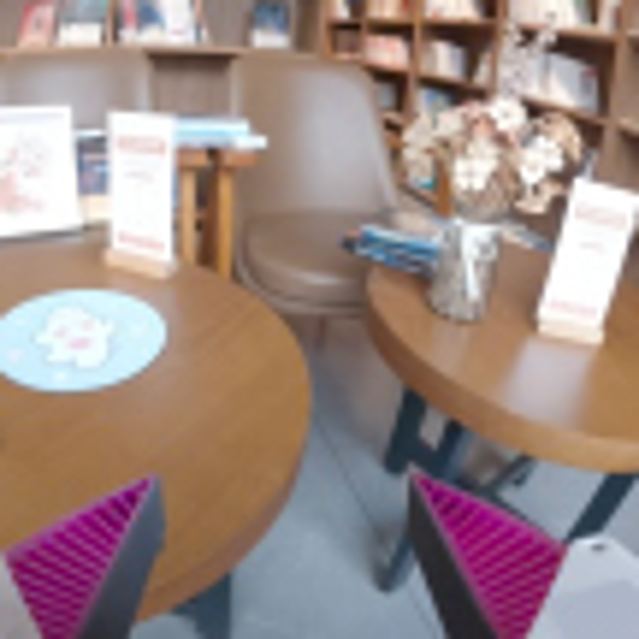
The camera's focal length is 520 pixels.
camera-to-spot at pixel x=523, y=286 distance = 787 millimetres
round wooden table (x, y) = x=162, y=428
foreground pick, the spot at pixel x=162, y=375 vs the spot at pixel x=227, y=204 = the spot at pixel x=162, y=375
